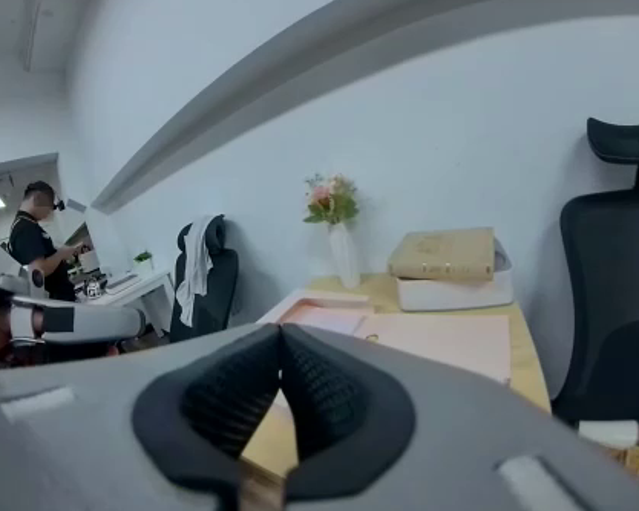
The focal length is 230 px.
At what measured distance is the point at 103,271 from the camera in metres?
2.013

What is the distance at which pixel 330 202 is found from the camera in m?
0.613

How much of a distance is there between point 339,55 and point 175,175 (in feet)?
3.356

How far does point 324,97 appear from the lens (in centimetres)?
61.3

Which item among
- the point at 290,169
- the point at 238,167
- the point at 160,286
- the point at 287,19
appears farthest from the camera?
the point at 160,286

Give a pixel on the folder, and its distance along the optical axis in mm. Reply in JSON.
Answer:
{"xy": [442, 341], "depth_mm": 450}

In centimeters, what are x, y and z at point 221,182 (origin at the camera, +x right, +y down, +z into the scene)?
(-43.4, -31.8, 93.2)

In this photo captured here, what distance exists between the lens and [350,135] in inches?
25.25

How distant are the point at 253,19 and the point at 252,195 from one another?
2.068 feet

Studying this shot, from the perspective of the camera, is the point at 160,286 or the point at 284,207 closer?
the point at 284,207

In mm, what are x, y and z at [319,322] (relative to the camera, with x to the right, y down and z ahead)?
(2, 176, 618)

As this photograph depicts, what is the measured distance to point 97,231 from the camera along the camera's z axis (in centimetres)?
191.9

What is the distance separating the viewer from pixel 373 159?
0.649 meters

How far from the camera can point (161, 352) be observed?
2.63 inches

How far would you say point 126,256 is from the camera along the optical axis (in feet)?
6.164

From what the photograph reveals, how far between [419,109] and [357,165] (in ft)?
0.786

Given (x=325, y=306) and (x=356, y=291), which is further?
(x=356, y=291)

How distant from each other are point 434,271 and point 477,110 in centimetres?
42.8
